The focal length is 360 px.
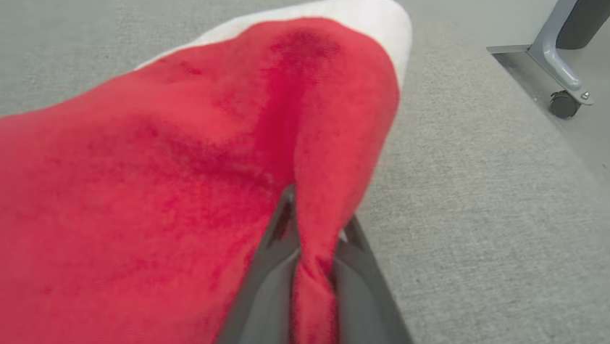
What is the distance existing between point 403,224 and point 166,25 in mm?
212

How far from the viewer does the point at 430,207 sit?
17.6 cm

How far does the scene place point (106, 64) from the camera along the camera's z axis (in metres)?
0.216

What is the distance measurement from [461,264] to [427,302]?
0.087 ft

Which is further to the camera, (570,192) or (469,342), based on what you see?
(570,192)

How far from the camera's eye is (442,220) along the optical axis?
0.173 m

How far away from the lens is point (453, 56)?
269 millimetres

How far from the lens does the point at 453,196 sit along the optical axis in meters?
0.183

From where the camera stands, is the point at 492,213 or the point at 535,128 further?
the point at 535,128

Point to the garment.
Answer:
[77,225]

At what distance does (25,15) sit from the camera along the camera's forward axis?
24.7cm

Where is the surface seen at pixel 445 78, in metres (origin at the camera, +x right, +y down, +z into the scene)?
(0.098, -0.065, 0.249)

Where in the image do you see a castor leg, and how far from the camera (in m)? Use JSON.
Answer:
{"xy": [561, 72], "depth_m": 0.904}

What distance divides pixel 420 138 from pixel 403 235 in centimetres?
6.7

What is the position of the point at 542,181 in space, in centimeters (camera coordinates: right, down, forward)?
(13.1, 0.5, 19.7)

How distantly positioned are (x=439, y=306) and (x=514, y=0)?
2.665 feet

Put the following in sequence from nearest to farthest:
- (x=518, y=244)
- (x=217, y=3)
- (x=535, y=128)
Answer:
(x=518, y=244), (x=535, y=128), (x=217, y=3)

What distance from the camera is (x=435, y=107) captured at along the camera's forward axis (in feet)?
0.740

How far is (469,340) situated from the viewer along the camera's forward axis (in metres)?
0.140
